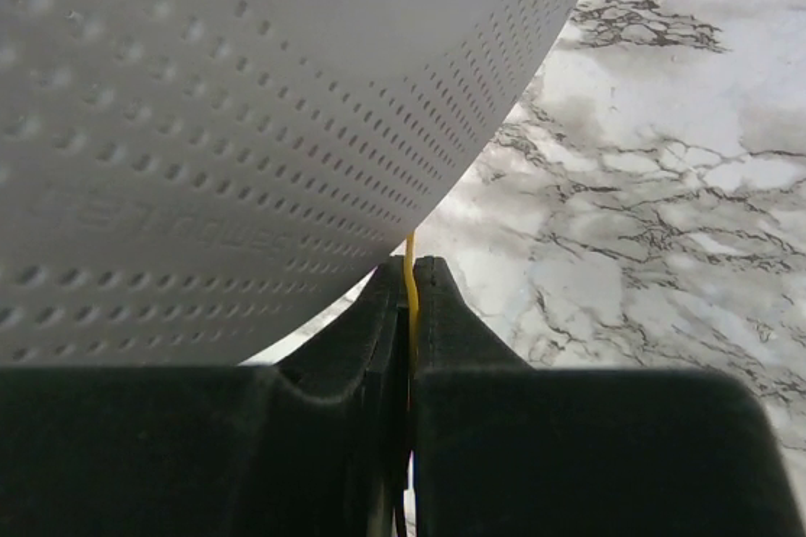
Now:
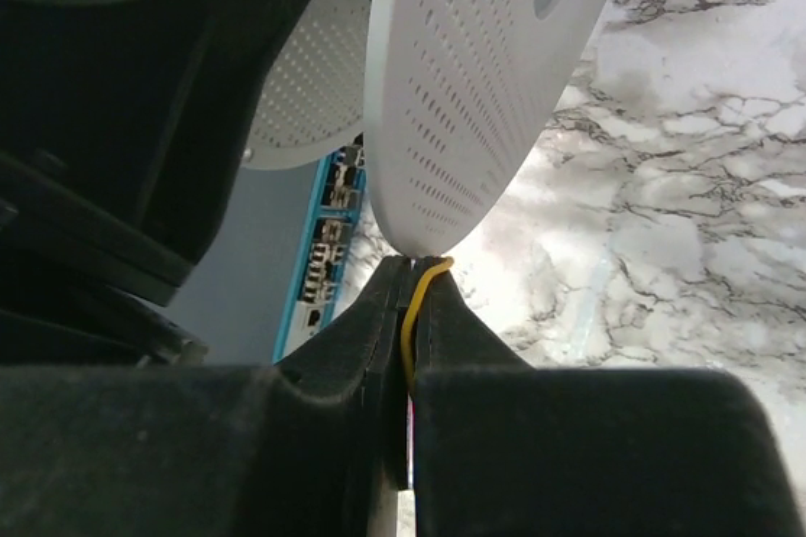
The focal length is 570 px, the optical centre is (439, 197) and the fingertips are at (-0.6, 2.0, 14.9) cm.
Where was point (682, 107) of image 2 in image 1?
[624, 143]
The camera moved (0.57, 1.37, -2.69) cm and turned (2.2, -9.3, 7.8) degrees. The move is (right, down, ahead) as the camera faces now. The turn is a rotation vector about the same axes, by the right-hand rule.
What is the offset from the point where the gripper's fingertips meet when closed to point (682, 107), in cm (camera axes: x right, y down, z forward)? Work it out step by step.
Same point in image 1: (624, 143)
Lens distortion: small
With the camera's turn undone = (624, 143) rotated by (-2.2, 9.3, -7.8) degrees = (723, 129)
Disparity in x = 723 - 682 = 41 px
Pixels from centre = 723 - 439 = 284 px
Depth = (focal length * move right - pixels from centre * move ahead) / disparity = (570 * 0.57 - 284 * (-2.69)) / 41 = (324.9 - (-763.96)) / 41 = 1088.86 / 41 = 26.6 cm
Right of the camera = (x - centre x) * depth / focal length = (682 - 439) * 26.6 / 570 = 11.3 cm
Down from the camera = (y - centre y) * depth / focal length = (107 - 197) * 26.6 / 570 = -4.2 cm
Offset = (right, down, depth) - fingertips = (11.3, -4.2, 26.6) - (-0.6, 2.0, 14.9) = (11.9, -6.2, 11.7) cm
Would the fingertips close on that exact spot? no
